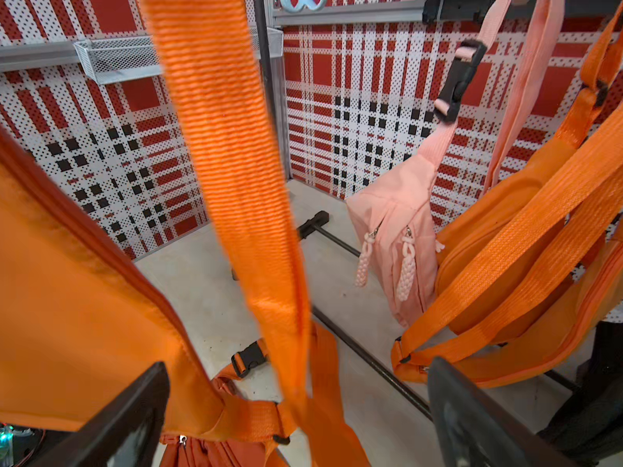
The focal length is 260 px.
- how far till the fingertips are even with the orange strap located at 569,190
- 0.133 metres
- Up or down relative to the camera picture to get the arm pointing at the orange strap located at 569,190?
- up
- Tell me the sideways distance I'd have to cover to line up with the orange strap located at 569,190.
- right by 0.212 metres
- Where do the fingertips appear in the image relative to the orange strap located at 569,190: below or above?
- below
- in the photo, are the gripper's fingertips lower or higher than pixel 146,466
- higher
